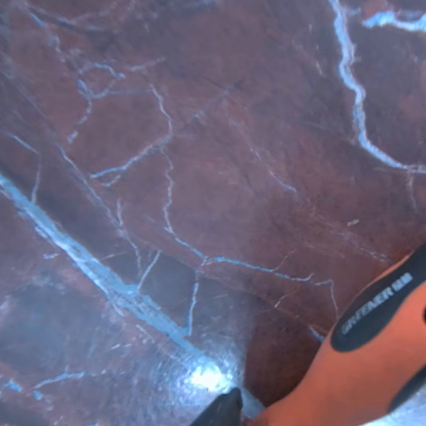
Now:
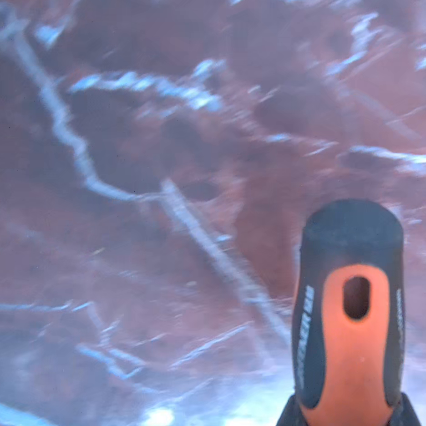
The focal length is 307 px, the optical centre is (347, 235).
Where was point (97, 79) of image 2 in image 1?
[391, 18]
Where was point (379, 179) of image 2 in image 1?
out of view
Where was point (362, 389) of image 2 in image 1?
moved
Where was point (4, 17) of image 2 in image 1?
out of view
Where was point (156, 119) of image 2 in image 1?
out of view
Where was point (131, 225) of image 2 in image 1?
[392, 199]
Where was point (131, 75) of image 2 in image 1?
out of view
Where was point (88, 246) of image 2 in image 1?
[344, 214]
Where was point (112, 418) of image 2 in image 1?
hidden
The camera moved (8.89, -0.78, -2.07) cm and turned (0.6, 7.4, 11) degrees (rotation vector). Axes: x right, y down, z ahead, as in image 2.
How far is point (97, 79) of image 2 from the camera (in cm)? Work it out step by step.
In image 1: (391, 18)
Lens distortion: small, but non-square pixels can throw off triangulation
Depth: about 12.3 cm
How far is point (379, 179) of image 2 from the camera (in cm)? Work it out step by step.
In image 1: out of view, so can't triangulate
Depth: about 15.0 cm
